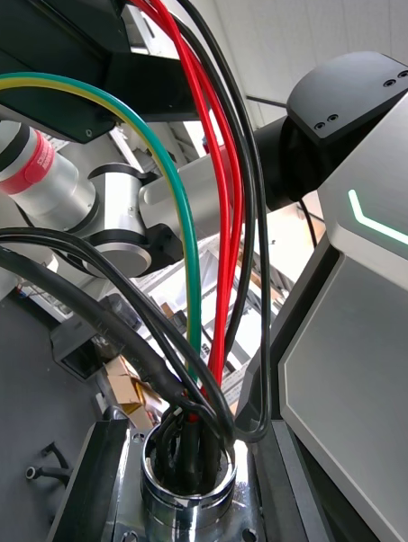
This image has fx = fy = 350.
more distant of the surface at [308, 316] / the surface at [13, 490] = The surface at [13, 490].
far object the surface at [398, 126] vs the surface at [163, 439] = The surface at [398, 126].
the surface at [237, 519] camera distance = 3.5 in.
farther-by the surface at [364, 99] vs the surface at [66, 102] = 5.0 in.
